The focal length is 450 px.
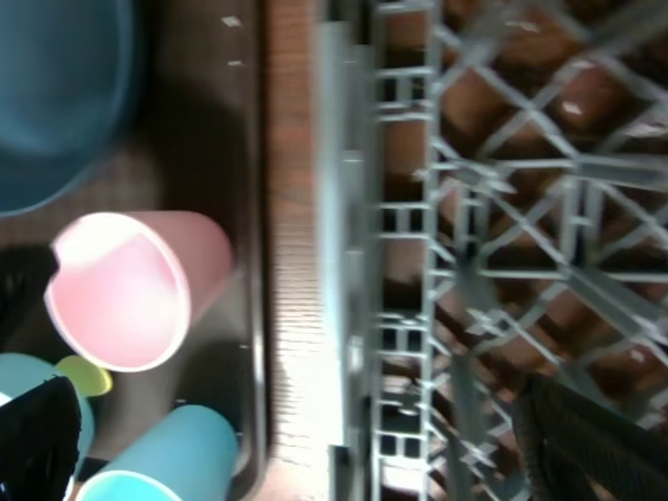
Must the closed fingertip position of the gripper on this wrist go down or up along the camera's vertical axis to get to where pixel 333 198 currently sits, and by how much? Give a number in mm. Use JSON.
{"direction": "up", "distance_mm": 53}

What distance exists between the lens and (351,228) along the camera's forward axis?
0.18 metres

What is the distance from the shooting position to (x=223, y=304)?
0.28 metres

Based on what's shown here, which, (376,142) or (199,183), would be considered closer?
(376,142)

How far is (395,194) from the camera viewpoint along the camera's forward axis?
0.822ft

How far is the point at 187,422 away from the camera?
0.28 m

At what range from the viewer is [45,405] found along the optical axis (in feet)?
0.26

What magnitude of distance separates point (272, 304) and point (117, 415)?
0.15m

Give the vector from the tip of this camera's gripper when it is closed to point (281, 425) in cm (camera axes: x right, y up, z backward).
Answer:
(-2.5, -8.2, -20.4)

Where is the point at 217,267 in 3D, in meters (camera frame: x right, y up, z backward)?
(-0.065, -0.010, -0.246)

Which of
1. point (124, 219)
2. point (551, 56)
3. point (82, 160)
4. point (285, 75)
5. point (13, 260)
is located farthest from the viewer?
point (82, 160)

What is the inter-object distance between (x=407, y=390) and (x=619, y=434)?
21.1 centimetres

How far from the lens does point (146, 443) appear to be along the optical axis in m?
0.26

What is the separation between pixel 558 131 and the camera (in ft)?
0.73

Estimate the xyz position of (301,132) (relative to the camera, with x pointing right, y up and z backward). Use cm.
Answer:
(-1.9, 6.7, -25.5)

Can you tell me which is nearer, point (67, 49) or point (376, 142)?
point (376, 142)

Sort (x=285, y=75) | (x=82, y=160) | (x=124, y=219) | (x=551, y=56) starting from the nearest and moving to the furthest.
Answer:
(x=124, y=219) → (x=551, y=56) → (x=285, y=75) → (x=82, y=160)

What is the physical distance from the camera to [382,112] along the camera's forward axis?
231 mm

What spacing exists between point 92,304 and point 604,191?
25.8 cm

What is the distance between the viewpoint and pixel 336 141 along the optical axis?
0.516 ft

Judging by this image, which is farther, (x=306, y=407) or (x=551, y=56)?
(x=306, y=407)

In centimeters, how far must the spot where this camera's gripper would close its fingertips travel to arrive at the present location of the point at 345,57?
12.1

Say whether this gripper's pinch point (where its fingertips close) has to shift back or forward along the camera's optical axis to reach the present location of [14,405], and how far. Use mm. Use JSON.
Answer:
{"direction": "back", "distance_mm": 22}

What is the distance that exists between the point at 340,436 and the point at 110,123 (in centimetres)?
18.7

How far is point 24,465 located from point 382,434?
22.7 centimetres

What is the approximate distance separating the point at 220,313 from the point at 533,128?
204mm

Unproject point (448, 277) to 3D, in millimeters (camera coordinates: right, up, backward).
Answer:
(59, -14, -244)
